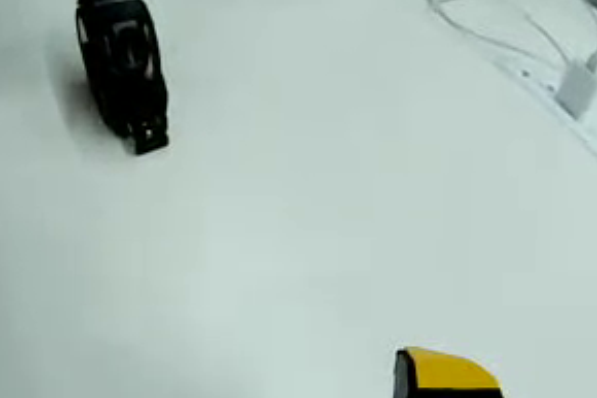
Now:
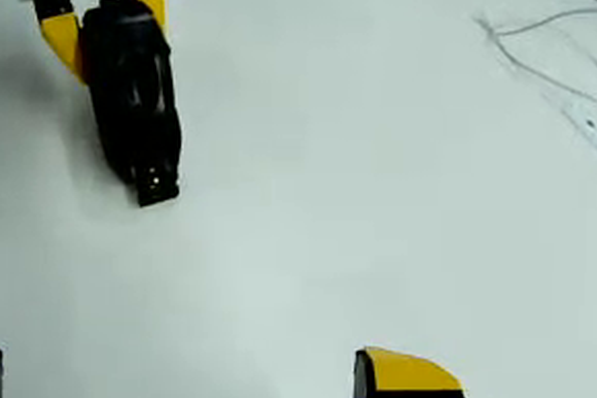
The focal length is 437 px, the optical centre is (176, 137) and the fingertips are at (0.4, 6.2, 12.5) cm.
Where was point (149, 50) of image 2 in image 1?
[139, 22]
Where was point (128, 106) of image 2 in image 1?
[124, 69]
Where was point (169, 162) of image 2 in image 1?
[159, 117]
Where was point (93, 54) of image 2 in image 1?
[91, 28]
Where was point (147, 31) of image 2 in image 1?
[136, 8]
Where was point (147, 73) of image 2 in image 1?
[138, 41]
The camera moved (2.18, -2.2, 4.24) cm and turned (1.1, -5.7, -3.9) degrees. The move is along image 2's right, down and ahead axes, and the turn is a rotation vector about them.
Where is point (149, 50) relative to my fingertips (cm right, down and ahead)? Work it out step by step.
Same point in image 1: (139, 22)
Lens distortion: small
Without the rotation = (139, 22) rotated by (-1.1, 5.7, 3.9) degrees = (190, 30)
Disparity in x = 190 - 149 = 41 px
Pixels from centre = 190 - 176 = 14 px
Depth = (focal length * move right - pixels from centre * move ahead) / disparity = (437 * 2.18 - 14 * 4.24) / 41 = (952.66 - 59.36) / 41 = 893.3 / 41 = 21.8 cm
Right of the camera = (x - centre x) * depth / focal length = (149 - 176) * 21.8 / 437 = -1.3 cm
Down from the camera = (y - centre y) * depth / focal length = (50 - 137) * 21.8 / 437 = -4.3 cm
From the fingertips = (right, down, depth) - fingertips = (-1.3, -4.3, 21.8) - (0.4, 6.2, 12.5) = (-1.7, -10.5, 9.3) cm
Is that point where the fingertips would close? no
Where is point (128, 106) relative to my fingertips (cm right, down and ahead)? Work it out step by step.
Same point in image 1: (124, 69)
Lens distortion: small
Without the rotation = (124, 69) rotated by (-1.1, 5.7, 3.9) degrees = (172, 76)
Disparity in x = 172 - 128 = 44 px
Pixels from centre = 172 - 176 = -4 px
Depth = (focal length * move right - pixels from centre * move ahead) / disparity = (437 * 2.18 - (-4) * 4.24) / 44 = (952.66 - (-16.96)) / 44 = 969.62 / 44 = 22.0 cm
Right of the camera = (x - centre x) * depth / focal length = (128 - 176) * 22.0 / 437 = -2.4 cm
Down from the camera = (y - centre y) * depth / focal length = (106 - 137) * 22.0 / 437 = -1.6 cm
From the fingertips = (right, down, depth) - fingertips = (-2.4, -1.6, 22.0) - (0.4, 6.2, 12.5) = (-2.8, -7.8, 9.5) cm
Is that point where the fingertips would close? no
